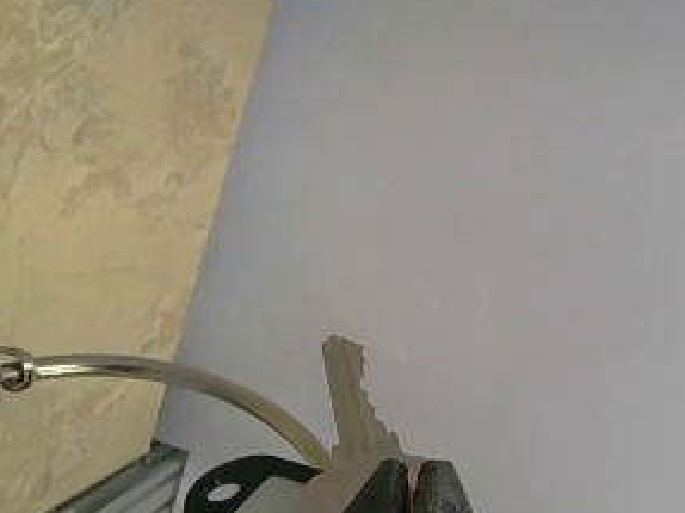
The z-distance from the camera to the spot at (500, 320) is 73.3cm.
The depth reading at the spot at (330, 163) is 76.1cm.
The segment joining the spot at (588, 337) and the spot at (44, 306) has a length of 39.5cm.
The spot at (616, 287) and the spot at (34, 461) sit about 43.5cm from each other.
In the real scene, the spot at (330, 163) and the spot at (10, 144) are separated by 30.8cm, point to point.
